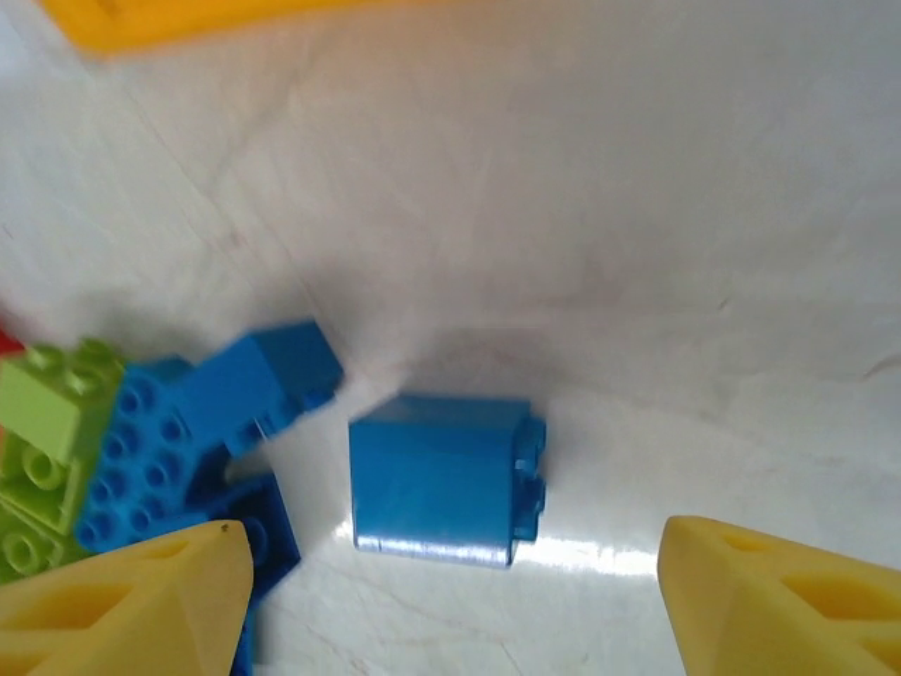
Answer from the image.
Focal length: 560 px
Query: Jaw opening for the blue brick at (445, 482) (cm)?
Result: ~4.8 centimeters
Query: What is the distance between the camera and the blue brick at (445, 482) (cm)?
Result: ~12.3 centimeters
